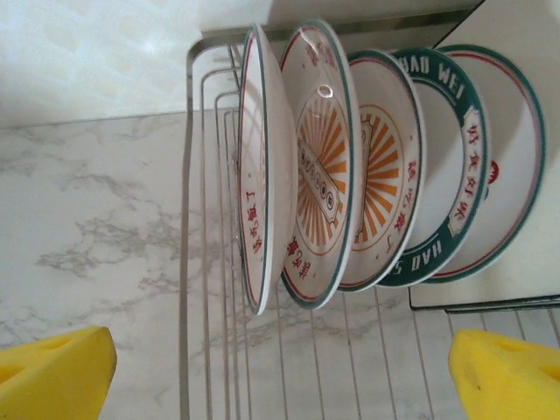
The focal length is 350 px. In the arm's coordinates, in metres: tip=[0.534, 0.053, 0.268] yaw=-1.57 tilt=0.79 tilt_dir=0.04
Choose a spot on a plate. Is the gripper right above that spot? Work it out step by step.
Plate: pixel (316, 70)
Where the gripper would land: (293, 343)
Gap right in the picture ≈ 0.019 m
Gap up in the picture ≈ 0.183 m
Picture right, in the arm's axes = (cos(yaw), sin(yaw)) = (cos(-1.57), sin(-1.57)) = (0.001, -1.000)
Picture up, in the arm's axes = (-sin(yaw), cos(yaw)) = (1.000, 0.001)
Move = gap right * picture right + gap up * picture up = 0.019 * (0.001, -1.000) + 0.183 * (1.000, 0.001) = (0.183, -0.019) m
Target = tip + move = (0.534, 0.053) + (0.183, -0.019) = (0.717, 0.034) m
Distance to move = sqrt(0.183^2 + (-0.019)^2) = 0.184 m
Lined up (within 0.02 m)? 0.184 >= 0.02, so no
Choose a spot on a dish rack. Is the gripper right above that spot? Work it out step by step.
Dish rack: pixel (362, 356)
Where the gripper would land: (293, 343)
Gap right in the picture ≈ 0.063 m
Gap up in the picture ≈ -0.012 m
Picture right, in the arm's axes = (cos(yaw), sin(yaw)) = (cos(-1.57), sin(-1.57)) = (0.001, -1.000)
Picture up, in the arm's axes = (-sin(yaw), cos(yaw)) = (1.000, 0.001)
Move = gap right * picture right + gap up * picture up = 0.063 * (0.001, -1.000) + (-0.012) * (1.000, 0.001) = (-0.012, -0.063) m
Target = tip + move = (0.534, 0.053) + (-0.012, -0.063) = (0.522, -0.010) m
Distance to move = sqrt((-0.012)^2 + (-0.063)^2) = 0.064 m
Lined up (within 0.02 m)? 0.064 >= 0.02, so no
